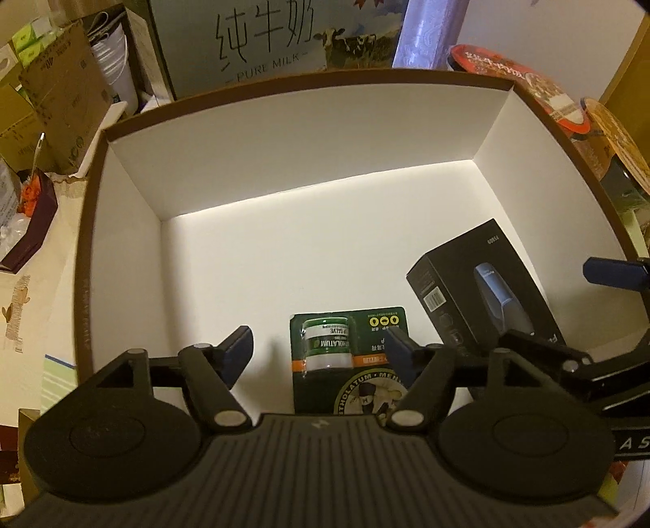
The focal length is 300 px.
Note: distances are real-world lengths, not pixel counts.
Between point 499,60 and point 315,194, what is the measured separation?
30.0 centimetres

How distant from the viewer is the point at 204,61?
17.8 centimetres

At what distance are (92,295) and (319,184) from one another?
0.212 meters

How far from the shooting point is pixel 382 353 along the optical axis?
0.213 meters

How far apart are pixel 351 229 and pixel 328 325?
0.316 ft

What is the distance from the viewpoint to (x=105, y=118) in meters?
0.813

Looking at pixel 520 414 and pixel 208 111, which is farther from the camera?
pixel 208 111

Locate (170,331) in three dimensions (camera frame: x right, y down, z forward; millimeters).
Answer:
(-115, 56, 208)

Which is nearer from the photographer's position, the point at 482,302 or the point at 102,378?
the point at 102,378

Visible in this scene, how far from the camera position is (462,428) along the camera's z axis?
5.2cm

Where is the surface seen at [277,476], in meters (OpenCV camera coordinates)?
(-0.008, 0.039, 0.044)

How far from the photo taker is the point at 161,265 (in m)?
0.228

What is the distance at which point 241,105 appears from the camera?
175mm

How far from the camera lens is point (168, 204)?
0.769ft

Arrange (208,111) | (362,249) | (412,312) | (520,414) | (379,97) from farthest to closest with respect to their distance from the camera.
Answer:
1. (362,249)
2. (412,312)
3. (379,97)
4. (208,111)
5. (520,414)

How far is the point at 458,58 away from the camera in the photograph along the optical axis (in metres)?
0.259

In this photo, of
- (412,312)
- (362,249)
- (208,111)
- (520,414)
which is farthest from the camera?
(362,249)

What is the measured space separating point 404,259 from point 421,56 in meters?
1.182

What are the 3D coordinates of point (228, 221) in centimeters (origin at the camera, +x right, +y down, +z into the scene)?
(-8.0, -3.2, 25.5)

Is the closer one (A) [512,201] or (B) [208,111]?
(B) [208,111]

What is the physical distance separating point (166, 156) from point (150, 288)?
96 mm

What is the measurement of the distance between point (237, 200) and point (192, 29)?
0.506ft

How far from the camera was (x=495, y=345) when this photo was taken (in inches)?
6.85
